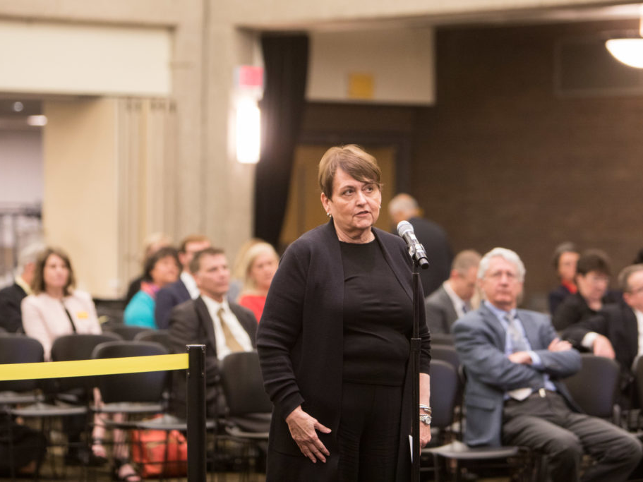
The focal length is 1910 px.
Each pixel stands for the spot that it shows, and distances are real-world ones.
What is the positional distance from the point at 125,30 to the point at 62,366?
1291cm

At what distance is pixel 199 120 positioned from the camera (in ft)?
68.2

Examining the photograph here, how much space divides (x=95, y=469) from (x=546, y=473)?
392 centimetres

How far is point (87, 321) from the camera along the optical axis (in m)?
13.0

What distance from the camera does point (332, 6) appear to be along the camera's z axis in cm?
1970

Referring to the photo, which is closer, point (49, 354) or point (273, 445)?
point (273, 445)

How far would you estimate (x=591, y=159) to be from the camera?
24.0 m

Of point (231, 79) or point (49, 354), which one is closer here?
point (49, 354)

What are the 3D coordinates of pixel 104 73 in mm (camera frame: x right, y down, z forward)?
(-2281, -1762, 20039)

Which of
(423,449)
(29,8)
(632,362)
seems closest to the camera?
(423,449)

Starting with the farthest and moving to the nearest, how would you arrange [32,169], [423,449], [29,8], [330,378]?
[32,169]
[29,8]
[423,449]
[330,378]

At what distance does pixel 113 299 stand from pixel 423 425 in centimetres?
1412

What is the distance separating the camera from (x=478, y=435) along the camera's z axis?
955cm

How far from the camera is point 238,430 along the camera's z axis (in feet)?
33.4

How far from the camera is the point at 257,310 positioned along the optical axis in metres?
12.6

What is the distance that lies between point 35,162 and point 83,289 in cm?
1429

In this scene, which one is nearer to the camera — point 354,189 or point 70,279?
point 354,189

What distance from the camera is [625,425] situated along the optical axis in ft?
36.9

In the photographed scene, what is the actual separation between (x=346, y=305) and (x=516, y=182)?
62.7ft

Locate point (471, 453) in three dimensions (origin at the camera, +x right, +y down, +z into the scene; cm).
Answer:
(72, 102, 921)

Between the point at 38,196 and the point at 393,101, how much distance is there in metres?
11.6

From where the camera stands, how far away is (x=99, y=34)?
65.6 ft

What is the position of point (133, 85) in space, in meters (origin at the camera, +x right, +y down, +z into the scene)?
(-2.00, -1.66, 20.31)
